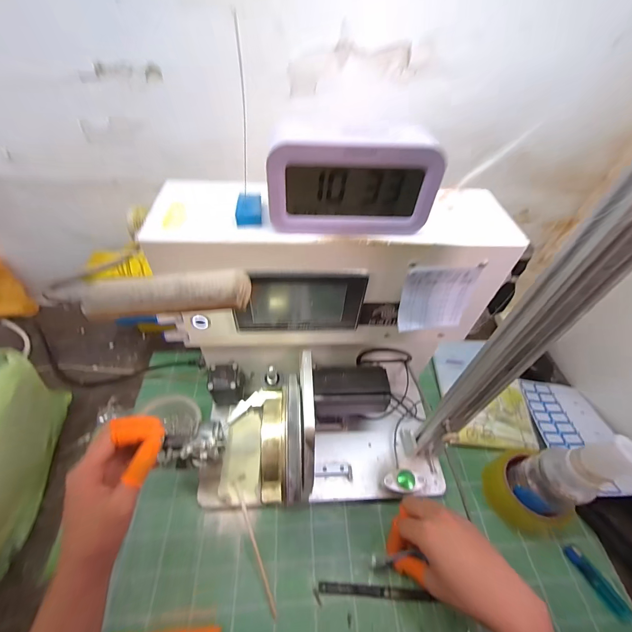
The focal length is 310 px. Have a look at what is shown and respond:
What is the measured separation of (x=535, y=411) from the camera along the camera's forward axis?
1.776ft

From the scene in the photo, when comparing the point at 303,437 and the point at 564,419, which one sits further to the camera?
the point at 564,419

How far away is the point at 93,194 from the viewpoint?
0.495 m

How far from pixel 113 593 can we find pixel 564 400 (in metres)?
0.734

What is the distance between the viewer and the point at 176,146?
45.6cm

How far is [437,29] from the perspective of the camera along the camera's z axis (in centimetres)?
38.1

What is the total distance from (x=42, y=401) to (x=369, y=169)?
54.2cm

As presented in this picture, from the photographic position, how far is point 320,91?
1.383ft

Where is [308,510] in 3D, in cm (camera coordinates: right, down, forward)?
(-1.1, 27.2, 43.6)

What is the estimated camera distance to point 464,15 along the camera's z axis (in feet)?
1.225

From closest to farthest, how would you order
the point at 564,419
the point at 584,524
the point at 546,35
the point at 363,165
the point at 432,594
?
the point at 363,165, the point at 432,594, the point at 546,35, the point at 584,524, the point at 564,419

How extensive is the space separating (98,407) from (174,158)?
41.2 centimetres

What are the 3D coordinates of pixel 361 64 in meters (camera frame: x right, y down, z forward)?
(0.059, -0.326, 0.404)

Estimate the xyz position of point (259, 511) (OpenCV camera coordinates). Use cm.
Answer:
(-7.8, 27.1, 43.0)

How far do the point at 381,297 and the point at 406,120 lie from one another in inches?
11.75

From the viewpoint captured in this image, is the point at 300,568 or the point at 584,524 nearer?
the point at 300,568

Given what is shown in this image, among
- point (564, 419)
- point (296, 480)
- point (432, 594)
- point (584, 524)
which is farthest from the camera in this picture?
point (564, 419)

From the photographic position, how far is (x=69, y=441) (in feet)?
1.540

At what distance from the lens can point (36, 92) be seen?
39.0 cm

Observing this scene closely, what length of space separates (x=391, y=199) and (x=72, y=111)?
0.449 metres

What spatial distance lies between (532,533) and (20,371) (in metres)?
0.742

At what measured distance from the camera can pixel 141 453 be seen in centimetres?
32.8

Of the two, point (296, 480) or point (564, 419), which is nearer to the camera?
point (296, 480)
